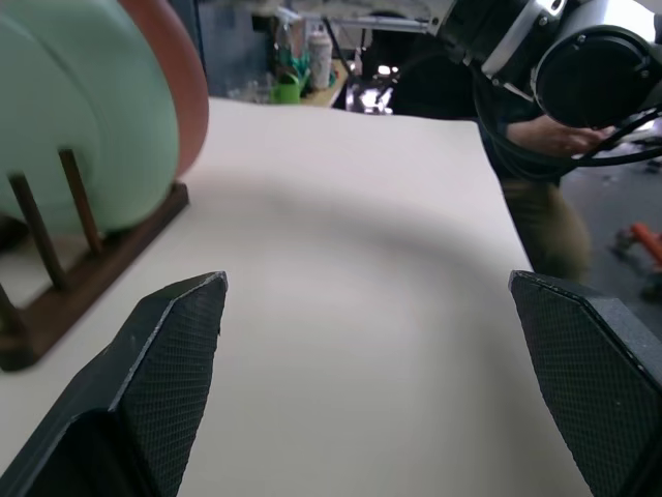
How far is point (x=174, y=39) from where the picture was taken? Around 267 mm.
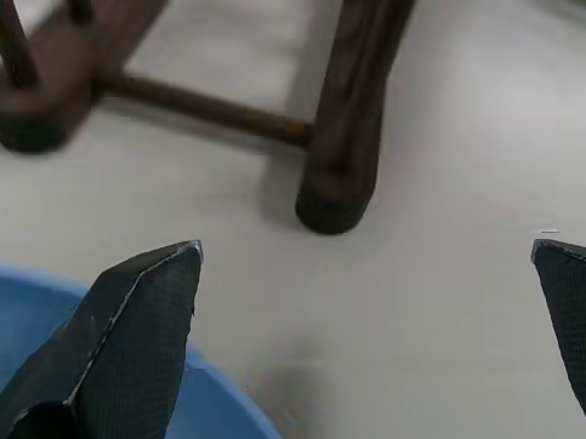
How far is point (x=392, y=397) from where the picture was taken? Around 136 mm.
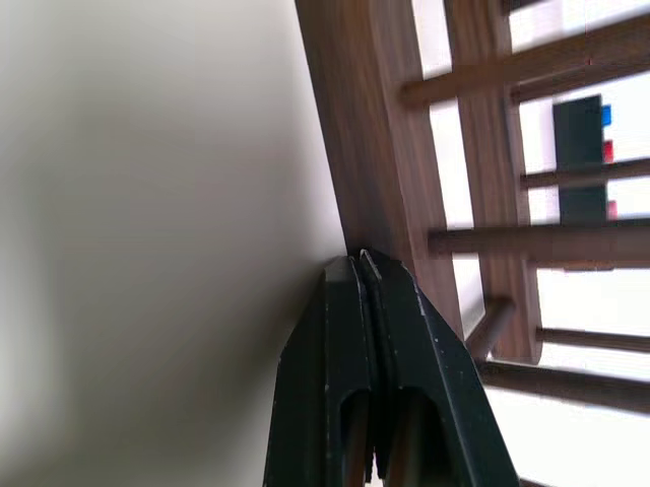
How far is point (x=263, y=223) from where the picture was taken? Around 85 mm.
